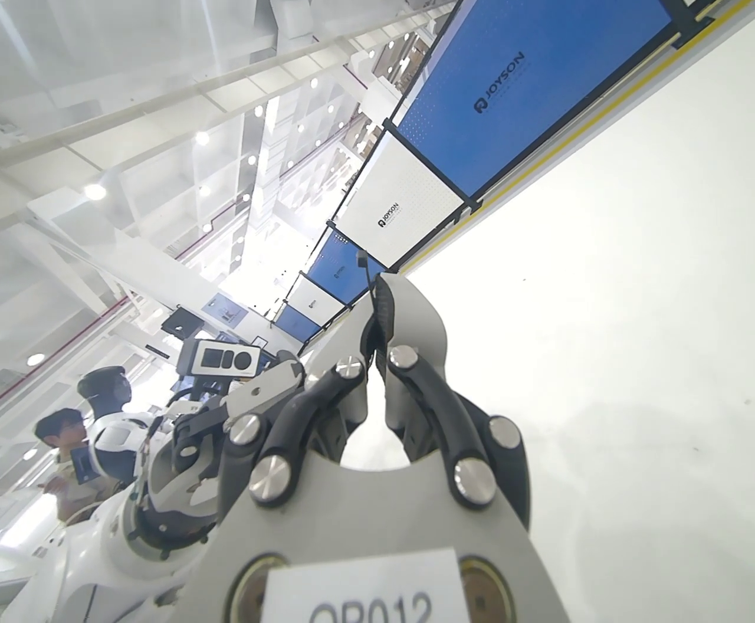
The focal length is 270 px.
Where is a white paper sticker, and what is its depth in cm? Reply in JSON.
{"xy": [360, 590], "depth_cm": 4.5}
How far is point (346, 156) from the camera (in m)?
5.599
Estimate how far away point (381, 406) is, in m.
0.369
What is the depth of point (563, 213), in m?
0.305
